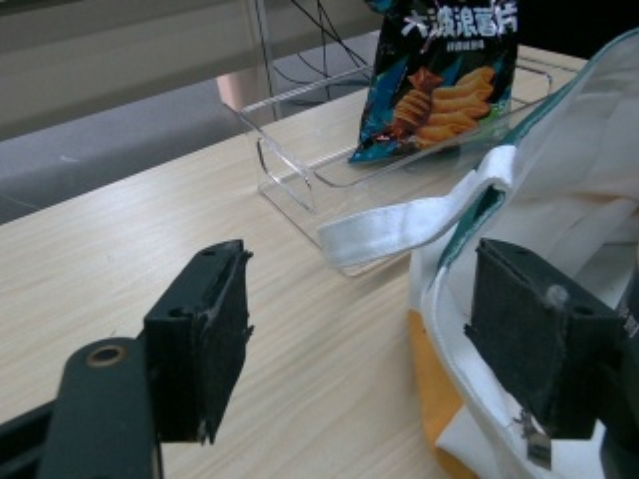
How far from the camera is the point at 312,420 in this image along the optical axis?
0.774ft

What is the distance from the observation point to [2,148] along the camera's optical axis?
1.94 metres

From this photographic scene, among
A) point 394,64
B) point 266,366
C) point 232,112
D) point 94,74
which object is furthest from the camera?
point 232,112

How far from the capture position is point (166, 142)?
1.88 m

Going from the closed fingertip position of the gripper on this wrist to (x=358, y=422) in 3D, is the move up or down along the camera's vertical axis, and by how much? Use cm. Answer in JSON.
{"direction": "down", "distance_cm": 9.1}

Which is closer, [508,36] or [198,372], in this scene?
[198,372]

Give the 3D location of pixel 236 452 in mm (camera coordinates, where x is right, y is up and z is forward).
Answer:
(-43, -111, 227)

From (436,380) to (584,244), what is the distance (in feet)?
0.49

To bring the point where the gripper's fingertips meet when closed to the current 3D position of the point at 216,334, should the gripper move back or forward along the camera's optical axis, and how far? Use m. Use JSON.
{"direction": "back", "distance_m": 0.039}

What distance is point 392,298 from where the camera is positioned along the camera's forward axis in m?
0.30

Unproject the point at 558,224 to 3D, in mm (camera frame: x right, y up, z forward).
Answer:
(160, 10, 287)

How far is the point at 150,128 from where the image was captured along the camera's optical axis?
1992mm

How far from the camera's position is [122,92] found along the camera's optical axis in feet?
4.61

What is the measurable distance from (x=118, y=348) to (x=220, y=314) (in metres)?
0.02

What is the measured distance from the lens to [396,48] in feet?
1.12

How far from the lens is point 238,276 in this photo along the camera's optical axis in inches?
3.46

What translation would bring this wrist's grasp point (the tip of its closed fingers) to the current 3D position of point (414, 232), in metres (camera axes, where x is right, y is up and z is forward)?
(0.030, 0.011, 0.078)

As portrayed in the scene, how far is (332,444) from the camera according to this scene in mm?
225

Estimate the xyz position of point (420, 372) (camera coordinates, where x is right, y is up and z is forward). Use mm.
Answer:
(57, -75, 244)

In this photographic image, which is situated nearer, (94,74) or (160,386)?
(160,386)

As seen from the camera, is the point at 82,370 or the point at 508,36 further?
the point at 508,36

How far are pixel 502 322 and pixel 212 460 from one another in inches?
7.56

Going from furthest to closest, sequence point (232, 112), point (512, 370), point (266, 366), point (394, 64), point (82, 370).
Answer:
point (232, 112)
point (394, 64)
point (266, 366)
point (512, 370)
point (82, 370)

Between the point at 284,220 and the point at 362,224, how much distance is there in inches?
6.77

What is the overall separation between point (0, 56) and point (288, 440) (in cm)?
142.0

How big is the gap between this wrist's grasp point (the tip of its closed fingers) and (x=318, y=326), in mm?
178

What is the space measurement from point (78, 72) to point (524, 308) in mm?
1532
